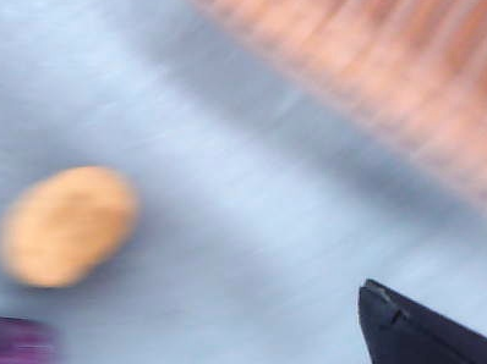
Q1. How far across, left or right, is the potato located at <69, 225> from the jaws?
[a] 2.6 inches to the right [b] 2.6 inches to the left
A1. [b] 2.6 inches to the left

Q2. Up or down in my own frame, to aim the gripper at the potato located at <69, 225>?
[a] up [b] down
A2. [b] down

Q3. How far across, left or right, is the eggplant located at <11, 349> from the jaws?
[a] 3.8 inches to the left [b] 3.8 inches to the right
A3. [a] 3.8 inches to the left

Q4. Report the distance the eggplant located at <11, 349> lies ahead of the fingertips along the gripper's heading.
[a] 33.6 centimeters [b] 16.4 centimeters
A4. [b] 16.4 centimeters

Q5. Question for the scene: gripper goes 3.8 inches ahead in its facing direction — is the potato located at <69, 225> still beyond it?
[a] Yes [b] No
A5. [a] Yes

